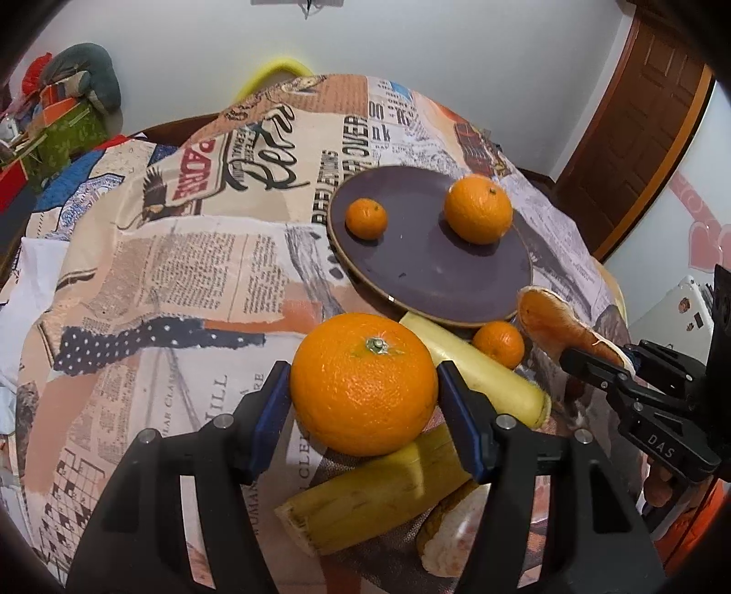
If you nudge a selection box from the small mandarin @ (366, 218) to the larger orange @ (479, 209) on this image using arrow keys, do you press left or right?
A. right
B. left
A
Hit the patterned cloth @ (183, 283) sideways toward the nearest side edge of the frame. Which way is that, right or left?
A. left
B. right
A
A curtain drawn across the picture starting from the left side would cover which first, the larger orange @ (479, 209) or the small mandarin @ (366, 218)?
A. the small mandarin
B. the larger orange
A
